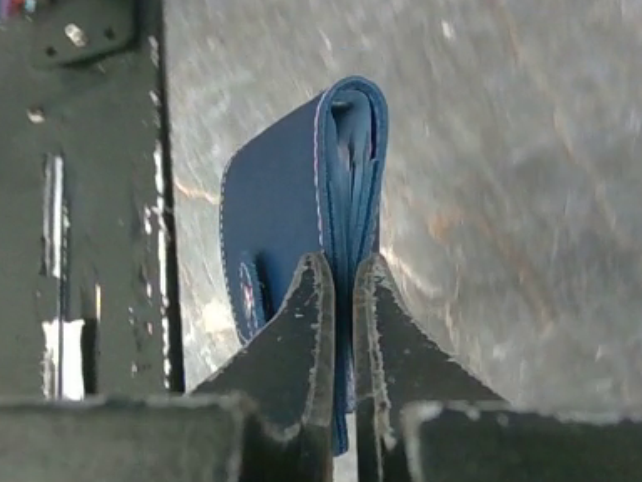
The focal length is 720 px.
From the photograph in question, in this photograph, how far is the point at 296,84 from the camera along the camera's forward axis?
1.268ft

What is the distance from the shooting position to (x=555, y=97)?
339mm

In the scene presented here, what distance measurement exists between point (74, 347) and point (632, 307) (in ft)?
0.89

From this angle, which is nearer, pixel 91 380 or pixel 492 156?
pixel 492 156

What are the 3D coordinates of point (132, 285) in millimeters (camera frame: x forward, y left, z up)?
(384, 97, -22)

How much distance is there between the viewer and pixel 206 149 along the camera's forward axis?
1.290ft

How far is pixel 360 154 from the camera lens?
151 mm

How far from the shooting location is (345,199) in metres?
0.15

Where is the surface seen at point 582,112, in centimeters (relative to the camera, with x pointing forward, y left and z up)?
(33.3, -12.4, 6.1)

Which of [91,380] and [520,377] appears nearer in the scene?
[520,377]

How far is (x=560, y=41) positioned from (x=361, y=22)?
106mm

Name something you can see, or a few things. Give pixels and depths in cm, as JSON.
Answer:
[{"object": "wallet", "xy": [295, 193], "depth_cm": 17.1}]

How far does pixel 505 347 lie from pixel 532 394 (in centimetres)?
2.2

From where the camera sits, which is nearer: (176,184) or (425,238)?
(425,238)

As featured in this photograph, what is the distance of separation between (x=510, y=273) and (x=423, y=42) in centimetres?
13.1

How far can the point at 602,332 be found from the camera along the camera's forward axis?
305 mm

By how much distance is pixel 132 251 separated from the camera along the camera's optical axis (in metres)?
0.39

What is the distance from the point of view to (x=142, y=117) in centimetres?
41.1
